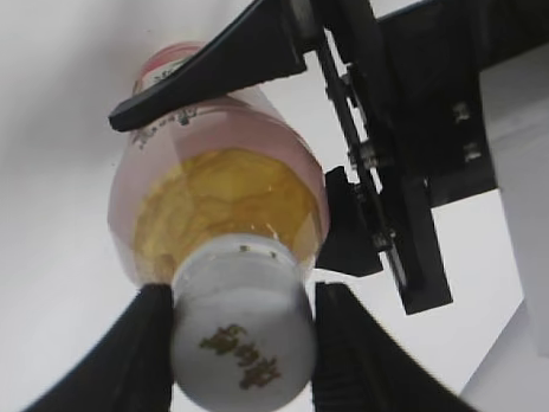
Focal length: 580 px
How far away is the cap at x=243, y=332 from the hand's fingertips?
1.5 cm
